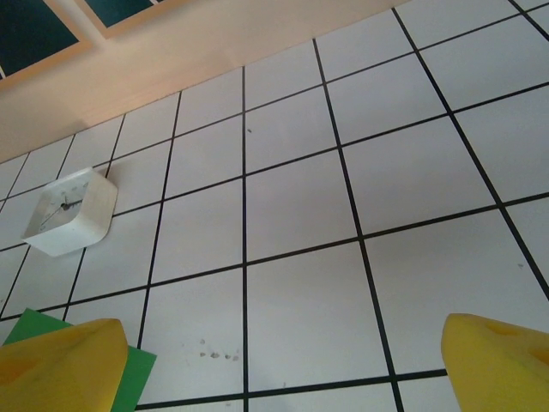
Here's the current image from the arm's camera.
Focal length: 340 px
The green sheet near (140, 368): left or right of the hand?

left

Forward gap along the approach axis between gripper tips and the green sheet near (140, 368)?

0.120 meters

